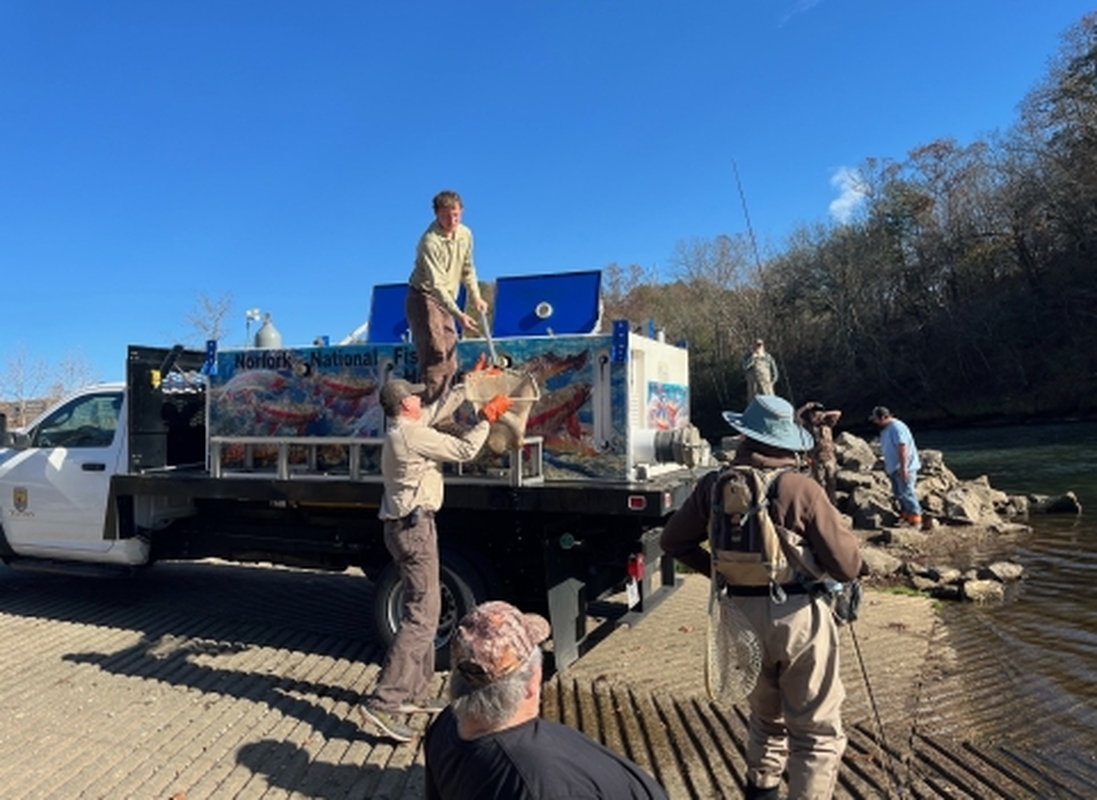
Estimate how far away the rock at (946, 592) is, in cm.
785.2
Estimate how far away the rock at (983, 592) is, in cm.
773.8
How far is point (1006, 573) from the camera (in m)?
8.453
